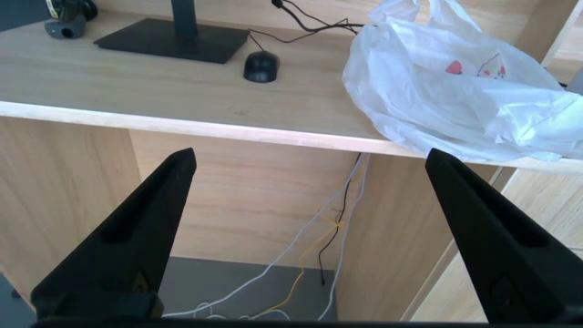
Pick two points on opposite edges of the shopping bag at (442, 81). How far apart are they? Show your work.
True size ≈ 24.2 cm
Edges: (342, 81), (557, 81)
Size in pixels = 557 - 342 = 215 px
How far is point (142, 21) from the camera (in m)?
0.582
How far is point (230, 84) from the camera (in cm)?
40.9
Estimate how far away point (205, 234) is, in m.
1.127
